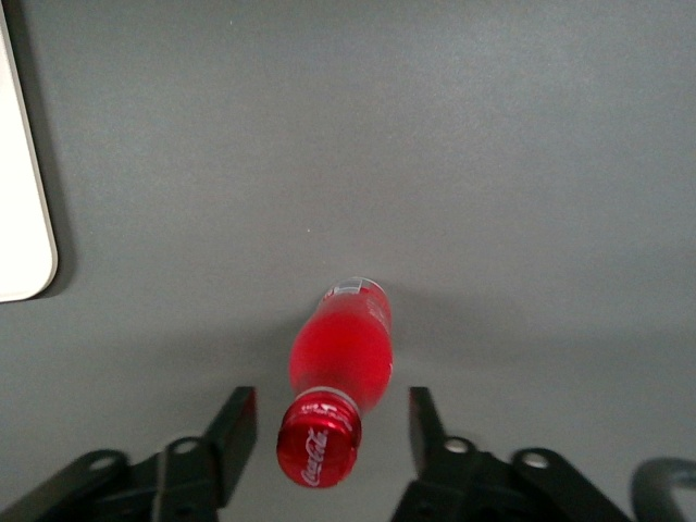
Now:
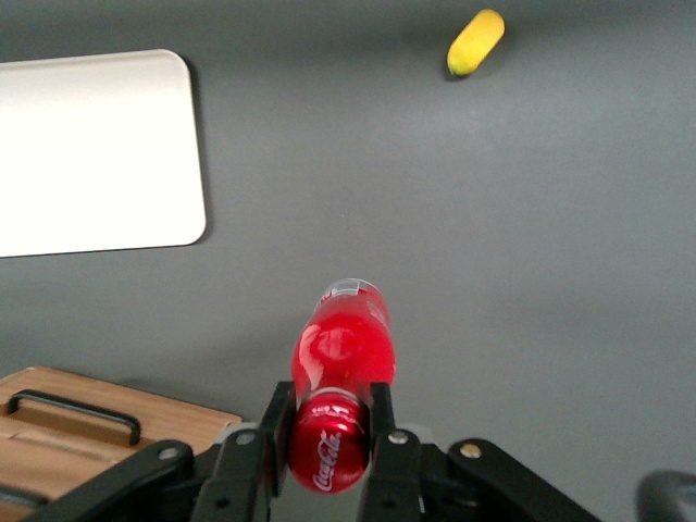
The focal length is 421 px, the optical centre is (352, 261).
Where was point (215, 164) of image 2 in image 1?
[64, 148]
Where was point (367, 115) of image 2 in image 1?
[344, 32]
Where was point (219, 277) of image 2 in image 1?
[89, 358]
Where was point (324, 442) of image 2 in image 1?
moved
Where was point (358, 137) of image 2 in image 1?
[329, 76]
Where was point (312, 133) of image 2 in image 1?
[240, 74]
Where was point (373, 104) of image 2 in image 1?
[355, 9]
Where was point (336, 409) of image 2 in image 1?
moved
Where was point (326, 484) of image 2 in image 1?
moved
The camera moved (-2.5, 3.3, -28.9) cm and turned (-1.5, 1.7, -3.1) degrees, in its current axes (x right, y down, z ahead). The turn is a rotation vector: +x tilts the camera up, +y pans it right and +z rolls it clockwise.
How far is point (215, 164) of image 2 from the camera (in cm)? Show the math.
In image 1: (64, 148)
Lens distortion: small
Corrected for the turn = (64, 148) rotated by (1.5, -1.7, 3.1) degrees = (50, 117)
Disparity in x = 50 − 215 = -165 px
Pixels from centre = 50 − 352 = -302 px
Depth = (focal length × move right − pixels from centre × move ahead) / disparity = (421 × (-2.5) − (-302) × (-28.9)) / (-165) = (-1052.5 − 8727.8) / (-165) = -9780.3 / (-165) = 59.3 cm
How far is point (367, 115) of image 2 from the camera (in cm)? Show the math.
In image 1: (344, 32)
Lens distortion: small
Corrected for the turn = (344, 32) rotated by (1.5, -1.7, 3.1) degrees = (344, 17)
Disparity in y = 17 − 115 = -98 px
Pixels from centre = 17 − 261 = -244 px
Depth = (focal length × move down − pixels from centre × move ahead) / disparity = (421 × 3.3 − (-244) × (-28.9)) / (-98) = (1389.3 − 7051.6) / (-98) = -5662.3 / (-98) = 57.8 cm
